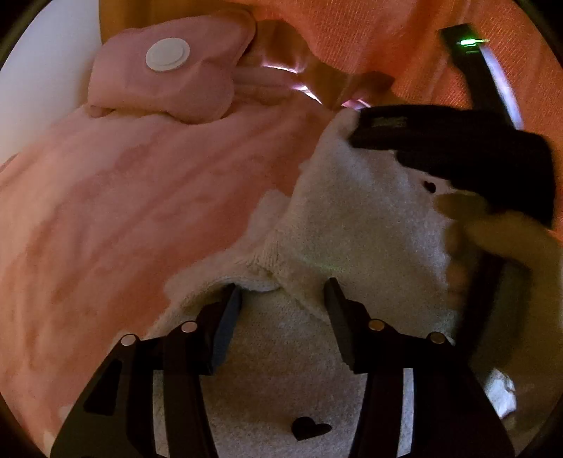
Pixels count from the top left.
> Locate the small white fleece garment and estimate the distance from the camera (cm). Don't guess: give "absent" if it isn't shown.
352,218, 14.0 cm
